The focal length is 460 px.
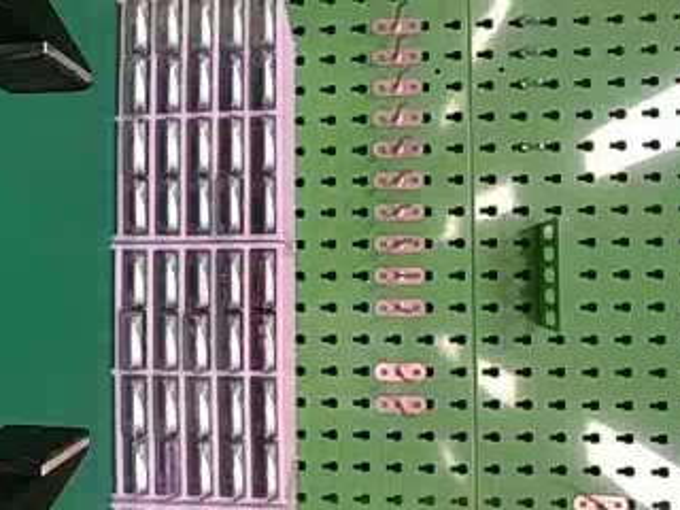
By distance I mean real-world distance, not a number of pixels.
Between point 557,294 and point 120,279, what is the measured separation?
589 mm

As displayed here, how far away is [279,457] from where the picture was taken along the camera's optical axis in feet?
1.878

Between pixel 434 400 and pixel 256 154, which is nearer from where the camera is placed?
pixel 256 154

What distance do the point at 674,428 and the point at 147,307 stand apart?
77.9 centimetres

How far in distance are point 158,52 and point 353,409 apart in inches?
22.79

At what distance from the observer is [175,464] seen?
572 mm

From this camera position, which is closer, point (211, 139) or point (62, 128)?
point (62, 128)

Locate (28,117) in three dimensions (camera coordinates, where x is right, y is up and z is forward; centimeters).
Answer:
(-29.7, 13.1, 41.8)

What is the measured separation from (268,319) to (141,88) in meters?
0.340

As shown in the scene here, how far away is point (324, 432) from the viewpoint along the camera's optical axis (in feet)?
2.389

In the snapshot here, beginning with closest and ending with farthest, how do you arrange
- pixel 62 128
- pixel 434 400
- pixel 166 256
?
pixel 62 128 < pixel 166 256 < pixel 434 400

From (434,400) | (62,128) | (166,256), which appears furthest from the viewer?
(434,400)

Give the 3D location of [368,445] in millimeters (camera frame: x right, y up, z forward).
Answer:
(43, -294, 708)

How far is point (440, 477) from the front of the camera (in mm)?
705

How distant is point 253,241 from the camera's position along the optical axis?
569 millimetres

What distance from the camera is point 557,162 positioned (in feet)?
2.379

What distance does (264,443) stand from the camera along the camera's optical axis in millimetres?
573

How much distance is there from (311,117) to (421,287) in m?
0.320

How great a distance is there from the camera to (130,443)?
56.9 cm

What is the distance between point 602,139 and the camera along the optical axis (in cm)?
72.6

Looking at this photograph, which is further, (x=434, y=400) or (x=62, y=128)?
(x=434, y=400)

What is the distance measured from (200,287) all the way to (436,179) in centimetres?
39.4

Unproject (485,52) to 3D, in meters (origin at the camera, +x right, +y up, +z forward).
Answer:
(0.228, 0.319, 0.735)
